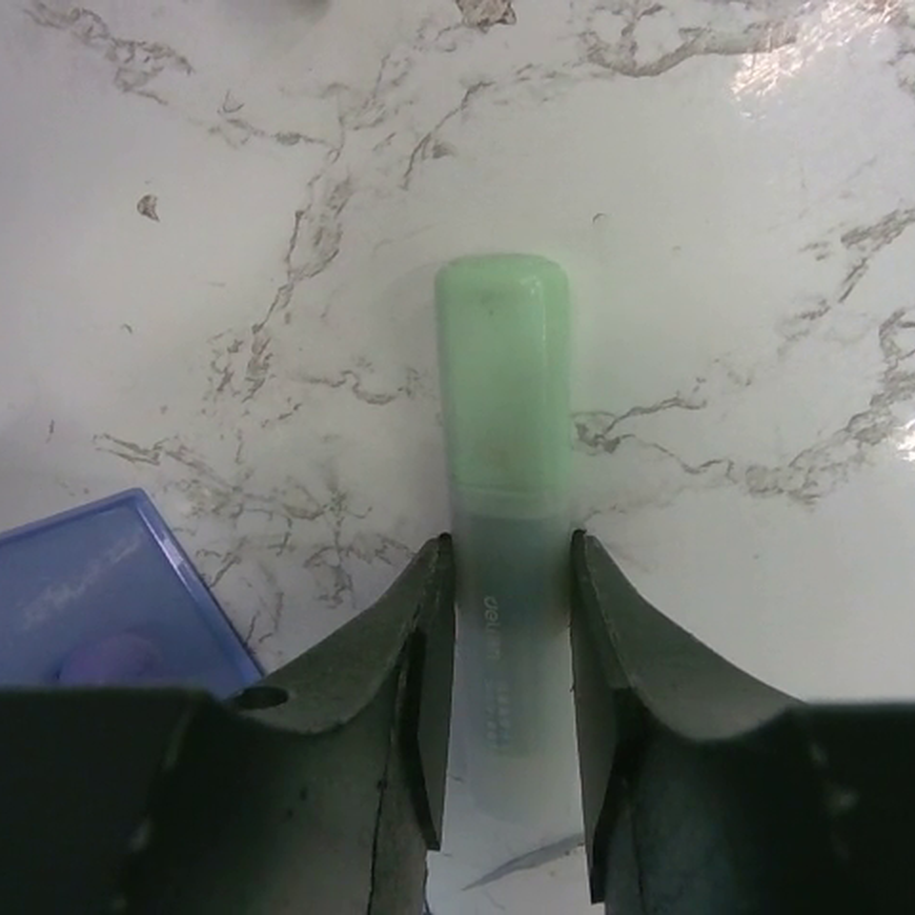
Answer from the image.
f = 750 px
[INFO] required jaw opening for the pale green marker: 23 mm
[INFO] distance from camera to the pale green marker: 133 mm
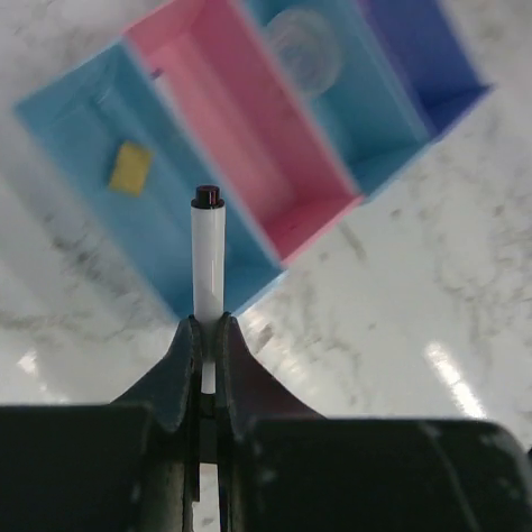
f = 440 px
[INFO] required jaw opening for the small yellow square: 22 mm
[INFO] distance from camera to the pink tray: 320 mm
